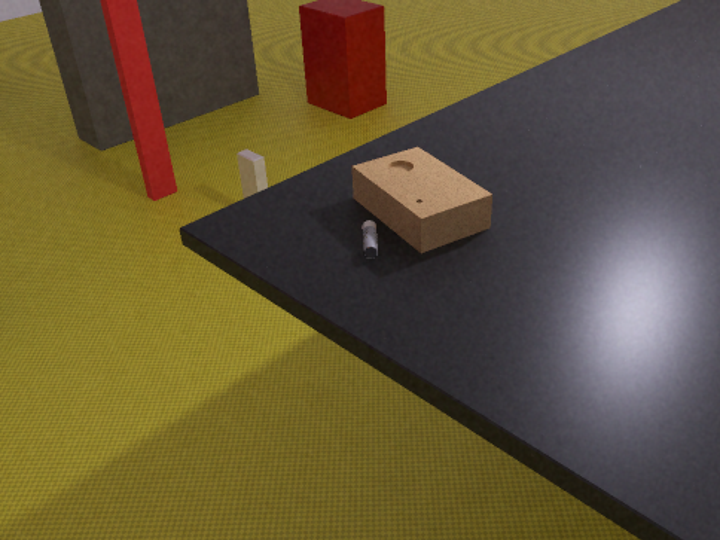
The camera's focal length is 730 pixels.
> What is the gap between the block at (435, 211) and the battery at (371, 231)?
0.020m
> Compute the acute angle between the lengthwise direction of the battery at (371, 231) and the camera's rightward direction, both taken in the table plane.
89 deg
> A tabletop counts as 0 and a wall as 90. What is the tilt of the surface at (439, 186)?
0 deg
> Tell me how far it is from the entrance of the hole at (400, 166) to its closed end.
0.007m
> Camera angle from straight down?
56 deg
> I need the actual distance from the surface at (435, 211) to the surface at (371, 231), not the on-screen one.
0.089m
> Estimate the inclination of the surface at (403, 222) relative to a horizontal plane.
90 deg
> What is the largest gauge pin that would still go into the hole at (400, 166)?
0.037m
